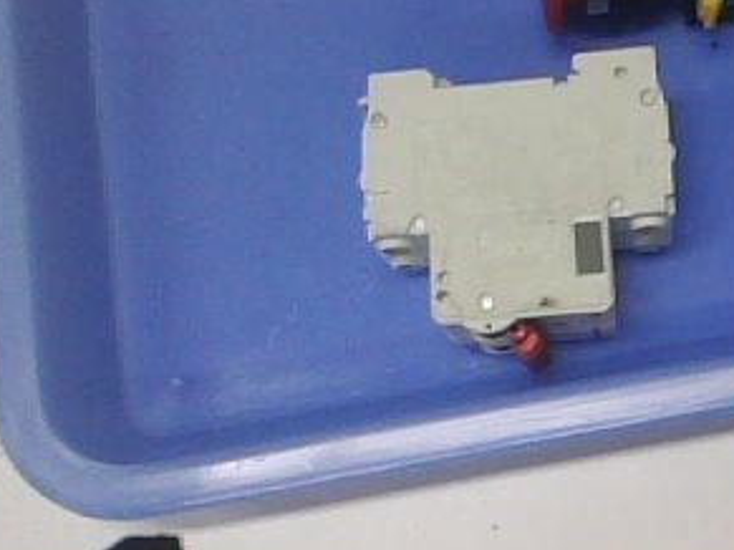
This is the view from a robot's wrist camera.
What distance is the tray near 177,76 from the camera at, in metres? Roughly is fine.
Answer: Approximately 0.37 metres.
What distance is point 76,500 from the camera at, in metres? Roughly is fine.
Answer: Approximately 0.32 metres.
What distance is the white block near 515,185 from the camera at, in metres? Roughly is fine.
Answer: Approximately 0.30 metres.
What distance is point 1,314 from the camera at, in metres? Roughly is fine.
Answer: Approximately 0.33 metres.
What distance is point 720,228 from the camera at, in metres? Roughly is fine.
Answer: Approximately 0.32 metres.
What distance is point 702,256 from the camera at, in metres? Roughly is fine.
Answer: Approximately 0.32 metres.
